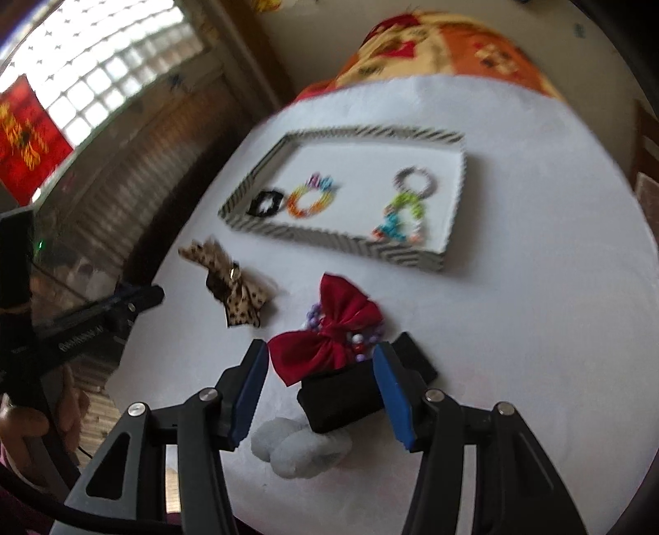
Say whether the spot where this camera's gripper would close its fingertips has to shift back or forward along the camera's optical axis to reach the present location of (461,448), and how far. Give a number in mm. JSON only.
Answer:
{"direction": "back", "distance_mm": 80}

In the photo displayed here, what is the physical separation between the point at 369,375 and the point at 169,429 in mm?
147

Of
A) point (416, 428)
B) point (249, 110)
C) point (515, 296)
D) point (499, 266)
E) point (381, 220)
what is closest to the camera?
point (416, 428)

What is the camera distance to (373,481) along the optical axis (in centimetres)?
16.3

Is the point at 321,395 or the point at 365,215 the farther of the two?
the point at 365,215

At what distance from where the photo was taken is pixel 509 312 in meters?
0.190

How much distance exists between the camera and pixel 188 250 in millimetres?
290

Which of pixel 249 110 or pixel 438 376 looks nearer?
pixel 438 376

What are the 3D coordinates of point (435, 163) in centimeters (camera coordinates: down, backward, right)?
(-17.1, -31.1, 17.0)

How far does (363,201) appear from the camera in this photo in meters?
0.320

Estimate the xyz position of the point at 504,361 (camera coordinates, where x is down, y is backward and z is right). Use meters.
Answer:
(0.072, -0.172, 0.167)

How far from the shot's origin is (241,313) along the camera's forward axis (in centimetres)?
25.8

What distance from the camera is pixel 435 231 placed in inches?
10.21

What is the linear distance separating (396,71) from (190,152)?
1.742ft

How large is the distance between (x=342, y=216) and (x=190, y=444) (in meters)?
0.303

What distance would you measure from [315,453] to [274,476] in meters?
0.106

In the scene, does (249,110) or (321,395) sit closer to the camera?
(321,395)

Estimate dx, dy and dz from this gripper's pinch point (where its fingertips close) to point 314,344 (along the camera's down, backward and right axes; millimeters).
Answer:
(20, -93, -4)

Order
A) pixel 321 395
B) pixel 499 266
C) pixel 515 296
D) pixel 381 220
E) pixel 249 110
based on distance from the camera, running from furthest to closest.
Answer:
pixel 249 110 → pixel 381 220 → pixel 499 266 → pixel 515 296 → pixel 321 395

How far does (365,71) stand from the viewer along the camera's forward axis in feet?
1.332

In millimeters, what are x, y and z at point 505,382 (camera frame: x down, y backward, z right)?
(89, -164, 165)

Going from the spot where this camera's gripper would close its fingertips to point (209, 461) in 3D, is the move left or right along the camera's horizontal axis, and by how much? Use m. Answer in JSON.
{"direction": "left", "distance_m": 0.029}

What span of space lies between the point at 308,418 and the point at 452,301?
0.167 metres

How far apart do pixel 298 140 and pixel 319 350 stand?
40.8cm

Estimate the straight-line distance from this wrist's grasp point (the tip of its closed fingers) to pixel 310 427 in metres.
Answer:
0.075

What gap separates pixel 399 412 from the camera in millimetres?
76

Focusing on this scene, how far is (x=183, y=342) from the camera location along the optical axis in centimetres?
31.4
